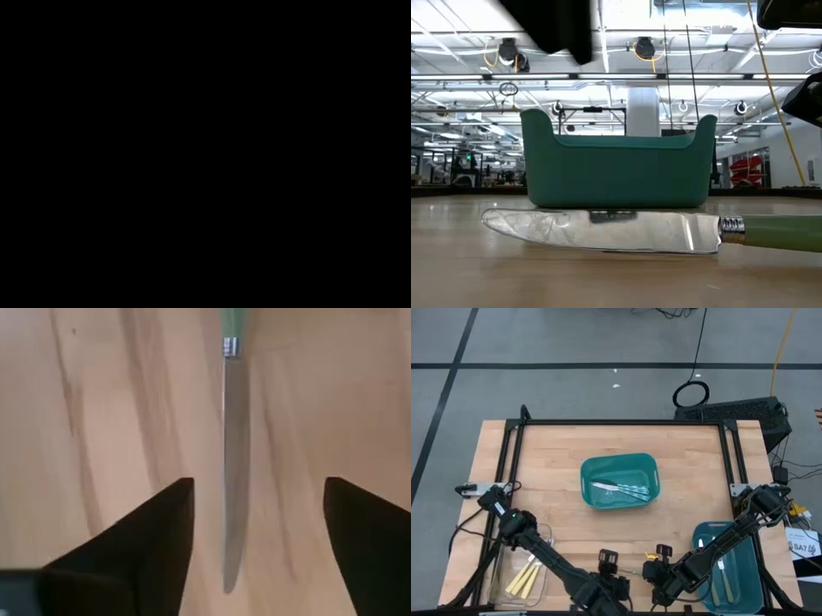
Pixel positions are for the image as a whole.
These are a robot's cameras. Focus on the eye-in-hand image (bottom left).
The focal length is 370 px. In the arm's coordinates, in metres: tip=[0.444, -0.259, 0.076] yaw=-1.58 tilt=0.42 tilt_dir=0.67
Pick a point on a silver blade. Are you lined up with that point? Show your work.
Silver blade: pixel (233, 456)
Spot straight below the gripper: (287, 470)
Gap right in the picture: about -0.027 m
Gap up in the picture: about 0.007 m
Picture right, in the arm's axes = (cos(yaw), sin(yaw)) = (cos(-1.58), sin(-1.58)) = (-0.009, -1.000)
Picture up, in the arm's axes = (-sin(yaw), cos(yaw)) = (1.000, -0.009)
Move = gap right * picture right + gap up * picture up = -0.027 * (-0.009, -1.000) + 0.007 * (1.000, -0.009) = (0.007, 0.027) m
Target = tip + move = (0.444, -0.259) + (0.007, 0.027) = (0.451, -0.232) m
Length of the move = sqrt(0.007^2 + 0.027^2) = 0.028 m
Lined up (within 0.02 m)? 0.028 >= 0.02, so no
